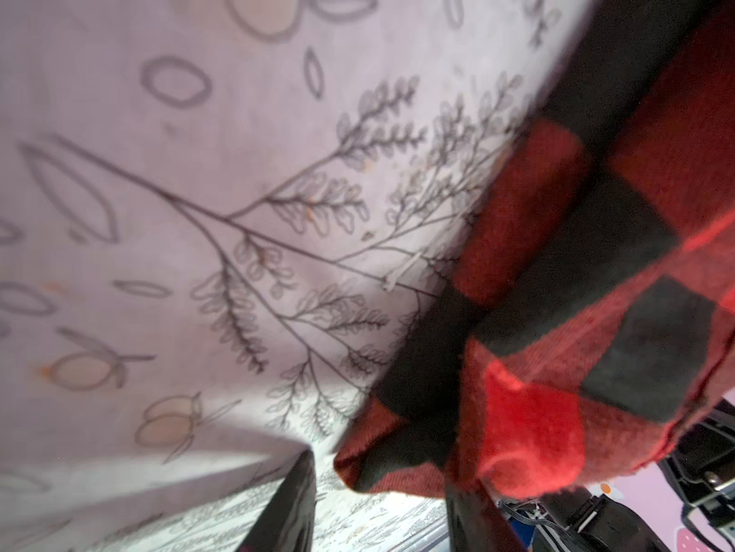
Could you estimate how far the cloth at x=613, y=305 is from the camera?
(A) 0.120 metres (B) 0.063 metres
B
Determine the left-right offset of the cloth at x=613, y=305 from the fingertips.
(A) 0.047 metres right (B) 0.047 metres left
A
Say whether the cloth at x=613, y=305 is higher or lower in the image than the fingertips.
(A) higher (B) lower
A
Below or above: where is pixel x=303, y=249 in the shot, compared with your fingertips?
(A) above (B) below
A
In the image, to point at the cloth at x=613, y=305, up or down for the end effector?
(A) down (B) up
B
